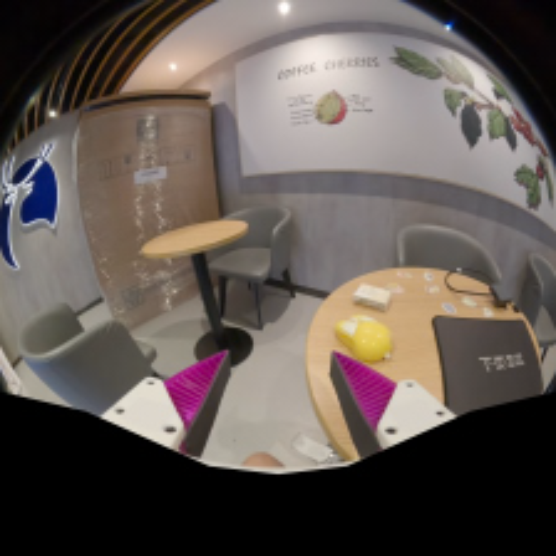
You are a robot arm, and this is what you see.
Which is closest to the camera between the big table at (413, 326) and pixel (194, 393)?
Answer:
Pixel (194, 393)
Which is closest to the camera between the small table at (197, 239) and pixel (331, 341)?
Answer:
Pixel (331, 341)
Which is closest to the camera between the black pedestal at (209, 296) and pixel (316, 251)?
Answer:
The black pedestal at (209, 296)
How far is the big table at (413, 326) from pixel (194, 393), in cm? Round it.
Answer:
About 34 cm
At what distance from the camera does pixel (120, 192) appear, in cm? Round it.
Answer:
About 115 cm
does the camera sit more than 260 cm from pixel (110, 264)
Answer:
No
